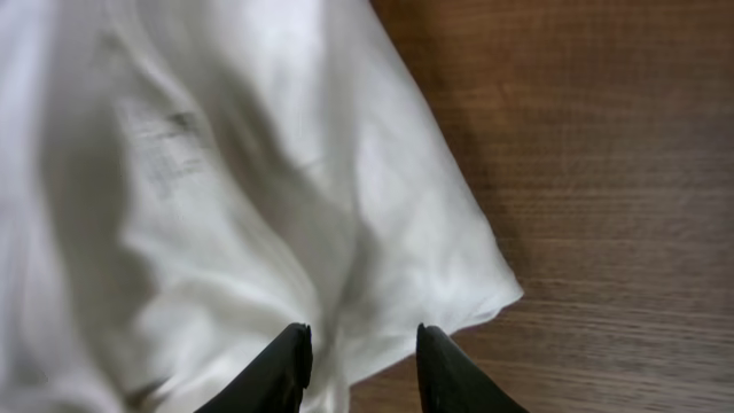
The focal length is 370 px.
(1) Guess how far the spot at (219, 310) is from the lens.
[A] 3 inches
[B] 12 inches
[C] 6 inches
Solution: [C] 6 inches
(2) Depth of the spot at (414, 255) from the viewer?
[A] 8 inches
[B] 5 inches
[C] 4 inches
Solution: [B] 5 inches
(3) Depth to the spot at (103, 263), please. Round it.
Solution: 6 inches
